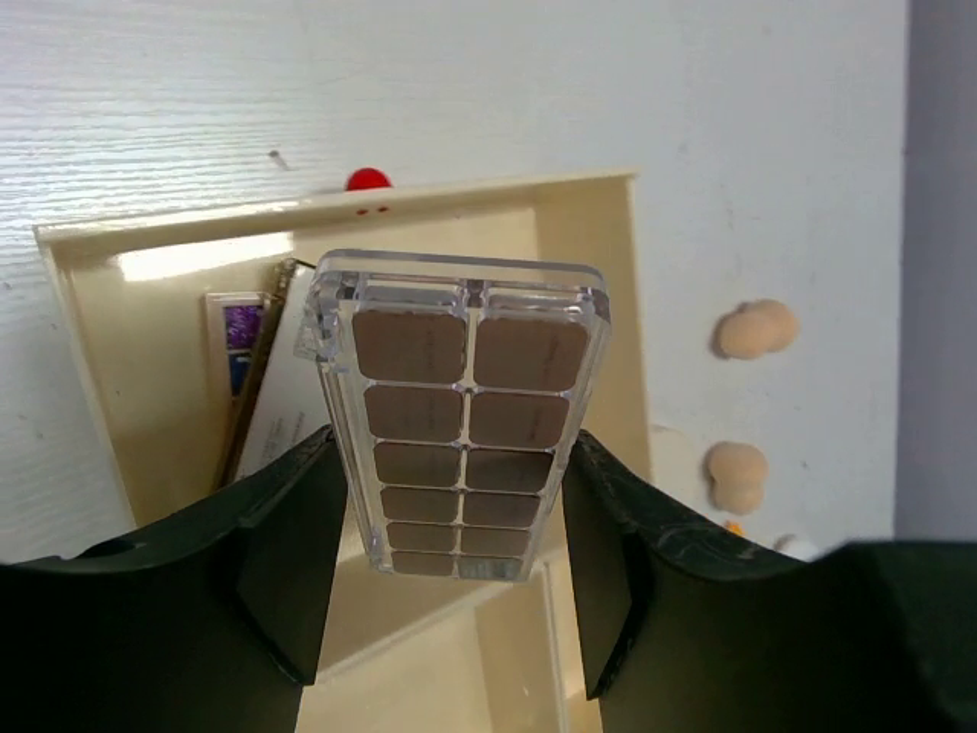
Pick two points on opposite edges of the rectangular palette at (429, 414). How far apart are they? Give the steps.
Real span ~ 4.9 cm
Endpoints: (330, 408), (578, 425)
Span in the image = sqrt((578 - 330)**2 + (425 - 408)**2) = 249 px
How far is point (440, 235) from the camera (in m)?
0.296
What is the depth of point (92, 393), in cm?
16.8
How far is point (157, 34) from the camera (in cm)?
22.3
